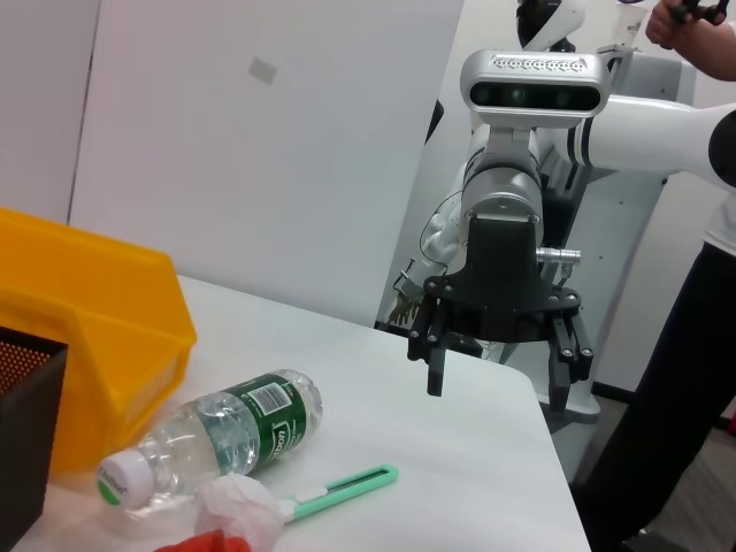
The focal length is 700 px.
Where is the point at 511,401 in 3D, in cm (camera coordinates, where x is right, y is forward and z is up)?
(16.1, 75.1, -13.2)

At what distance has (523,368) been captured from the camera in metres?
2.126

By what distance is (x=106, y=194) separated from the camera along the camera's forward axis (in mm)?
853

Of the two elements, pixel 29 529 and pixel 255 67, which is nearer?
pixel 29 529

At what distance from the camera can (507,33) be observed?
2.384m

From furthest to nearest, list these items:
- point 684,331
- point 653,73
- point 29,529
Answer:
point 653,73 > point 684,331 > point 29,529

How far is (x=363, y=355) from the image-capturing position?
76.4 centimetres

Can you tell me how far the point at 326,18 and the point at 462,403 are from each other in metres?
0.445

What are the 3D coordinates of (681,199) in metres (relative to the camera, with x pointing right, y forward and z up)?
(1.219, 2.688, 0.301)

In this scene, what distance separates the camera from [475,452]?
61.8 cm

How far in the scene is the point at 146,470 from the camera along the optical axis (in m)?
0.408

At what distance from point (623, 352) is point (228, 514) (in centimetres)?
274.6

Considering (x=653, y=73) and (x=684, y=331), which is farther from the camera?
(x=653, y=73)

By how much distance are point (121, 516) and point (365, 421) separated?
0.798ft

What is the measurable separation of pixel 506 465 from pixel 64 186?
0.596 m

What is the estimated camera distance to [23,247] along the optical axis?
537 mm

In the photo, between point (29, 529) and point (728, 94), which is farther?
point (728, 94)

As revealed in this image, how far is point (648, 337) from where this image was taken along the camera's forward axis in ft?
9.344

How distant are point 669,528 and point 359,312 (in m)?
1.562

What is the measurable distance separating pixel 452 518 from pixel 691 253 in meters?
2.552

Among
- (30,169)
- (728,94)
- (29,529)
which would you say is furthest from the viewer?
(728,94)

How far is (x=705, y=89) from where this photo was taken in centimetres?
249.8

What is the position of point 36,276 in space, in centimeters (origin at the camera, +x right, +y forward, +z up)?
(-24.8, 54.0, 0.2)
